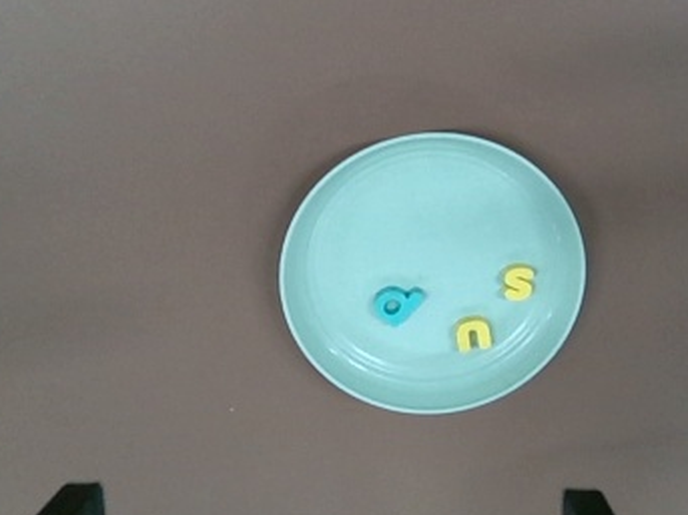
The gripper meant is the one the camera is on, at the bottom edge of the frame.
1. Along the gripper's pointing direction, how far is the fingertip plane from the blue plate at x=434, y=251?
0.358m
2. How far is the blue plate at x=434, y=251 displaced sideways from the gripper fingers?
Right 0.042m
